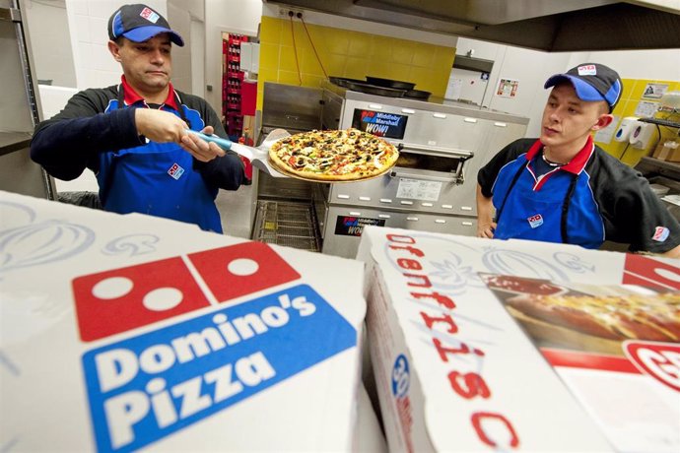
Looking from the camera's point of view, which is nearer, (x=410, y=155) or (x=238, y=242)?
(x=238, y=242)

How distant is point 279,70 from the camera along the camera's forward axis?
2.61 metres

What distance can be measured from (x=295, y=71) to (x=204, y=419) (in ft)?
8.91

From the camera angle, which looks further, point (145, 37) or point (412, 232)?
point (145, 37)

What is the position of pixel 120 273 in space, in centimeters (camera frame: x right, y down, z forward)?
(-26, 6, 41)

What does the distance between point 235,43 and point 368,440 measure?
284 inches

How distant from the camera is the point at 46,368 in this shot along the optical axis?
0.95 ft

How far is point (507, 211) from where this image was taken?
147 cm

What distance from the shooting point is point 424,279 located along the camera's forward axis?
18.8 inches

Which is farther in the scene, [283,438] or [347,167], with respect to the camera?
[347,167]

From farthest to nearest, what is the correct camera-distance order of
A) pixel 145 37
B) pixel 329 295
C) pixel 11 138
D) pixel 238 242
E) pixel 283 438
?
pixel 11 138 > pixel 145 37 > pixel 238 242 > pixel 329 295 > pixel 283 438

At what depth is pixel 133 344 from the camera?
1.07 ft

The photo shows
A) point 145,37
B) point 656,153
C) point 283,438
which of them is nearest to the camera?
point 283,438

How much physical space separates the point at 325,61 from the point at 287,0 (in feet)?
1.57

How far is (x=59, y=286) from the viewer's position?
1.23 ft

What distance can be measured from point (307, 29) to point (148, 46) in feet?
5.09

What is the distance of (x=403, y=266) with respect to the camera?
0.50 metres

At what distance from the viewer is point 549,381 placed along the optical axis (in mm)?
347

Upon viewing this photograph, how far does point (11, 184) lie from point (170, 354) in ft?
6.34

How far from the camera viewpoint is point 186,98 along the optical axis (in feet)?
4.75

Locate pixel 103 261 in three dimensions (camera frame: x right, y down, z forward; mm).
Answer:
(-294, 44, 422)

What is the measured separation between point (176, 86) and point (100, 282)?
13.1 ft

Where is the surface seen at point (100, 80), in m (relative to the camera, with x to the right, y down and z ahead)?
(-1.93, -1.18, 2.72)
